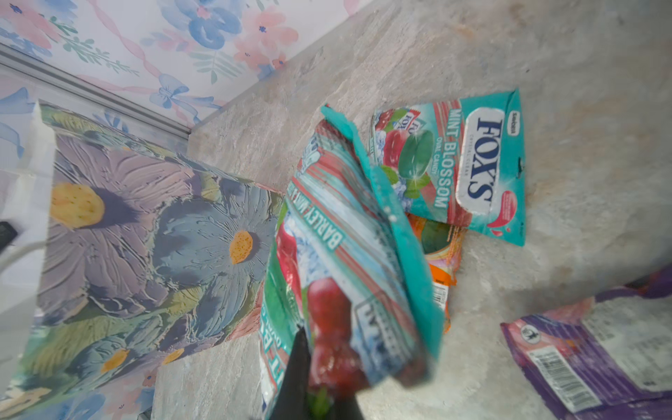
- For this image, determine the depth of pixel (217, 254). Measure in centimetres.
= 24.0
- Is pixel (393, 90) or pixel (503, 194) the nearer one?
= pixel (503, 194)
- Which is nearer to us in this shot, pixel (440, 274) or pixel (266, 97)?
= pixel (440, 274)
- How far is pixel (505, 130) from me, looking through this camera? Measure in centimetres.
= 21.2
